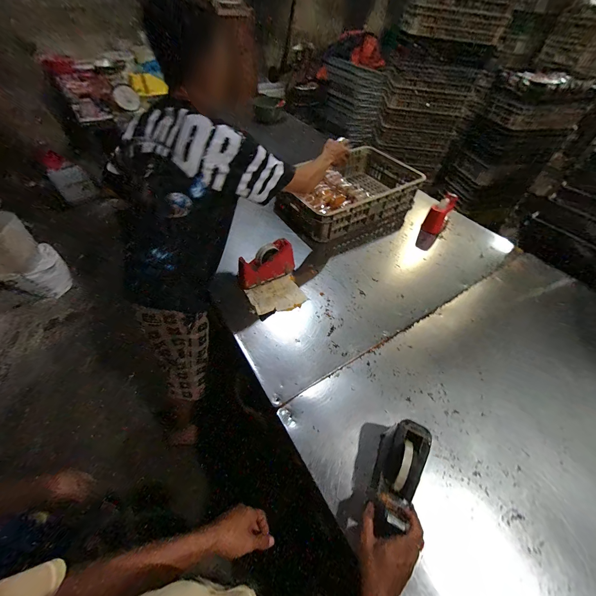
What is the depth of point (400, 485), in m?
0.505
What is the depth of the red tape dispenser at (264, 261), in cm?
93.2
